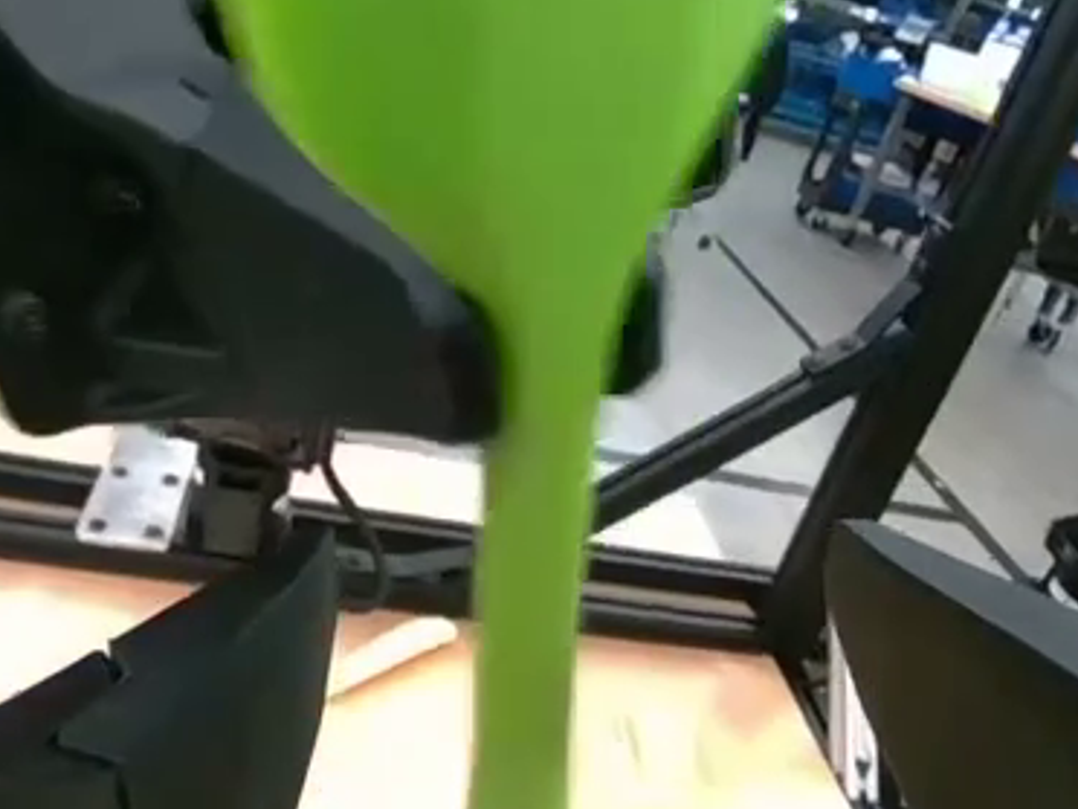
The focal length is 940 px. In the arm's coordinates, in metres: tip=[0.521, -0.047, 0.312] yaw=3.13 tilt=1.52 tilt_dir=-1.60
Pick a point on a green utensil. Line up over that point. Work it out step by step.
Green utensil: pixel (499, 10)
Going straight down, the gripper lands: below the image
Gap right in the image ≈ -0.024 m
Gap up in the image ≈ -0.028 m (measured parallel to the ground, though from here the point appears above the landing spot)
Image right, in the arm's axes = (cos(yaw), sin(yaw)) = (cos(3.13), sin(3.13)) = (-1.000, 0.012)
Image up, in the arm's axes = (-sin(yaw), cos(yaw)) = (-0.012, -1.000)
Move = gap right * image right + gap up * image up = -0.024 * (-1.000, 0.012) + (-0.028) * (-0.012, -1.000) = (0.024, 0.028) m
Target = tip + move = (0.521, -0.047) + (0.024, 0.028) = (0.545, -0.019) m
Length of the move = sqrt(0.024^2 + 0.028^2) = 0.037 m
Lined up already (within 0.02 m)? 0.037 >= 0.02, so no
